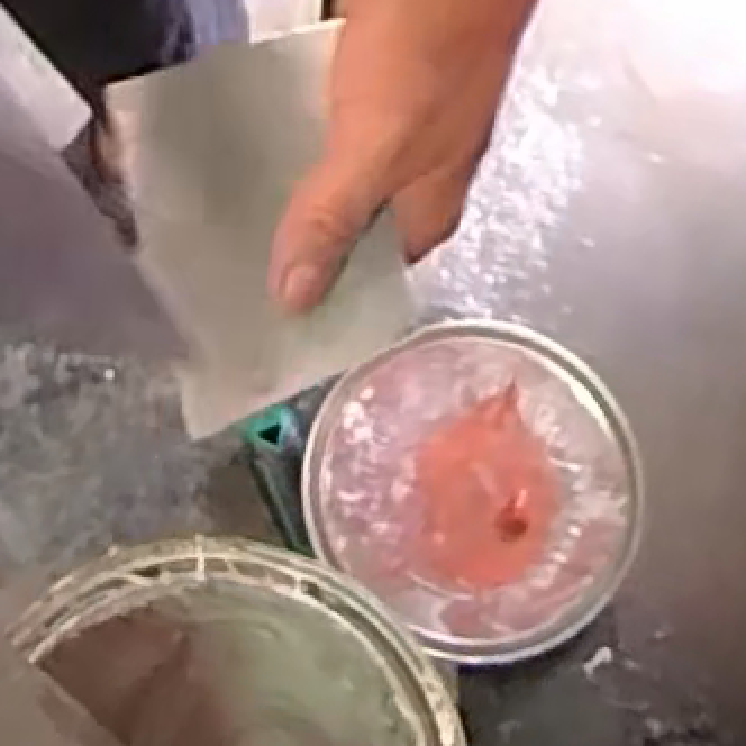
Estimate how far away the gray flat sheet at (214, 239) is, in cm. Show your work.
Edge pixels: (211, 48), (304, 392)
Real size ≈ 11.6 cm
Size in the image = √((304 - 211)² + (392 - 48)²) = 356 px
Focal length ≈ 1290 px
Depth = focal length · real size / size in the image = 1290 · 11.6 / 356 = 42.0 cm
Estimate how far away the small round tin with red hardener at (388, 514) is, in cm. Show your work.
Edge pixels: (472, 318), (472, 667)
Real size ≈ 15.9 cm
Size in the image = 667 - 318 = 349 px
Depth = focal length · real size / size in the image = 1290 · 15.9 / 349 = 58.8 cm
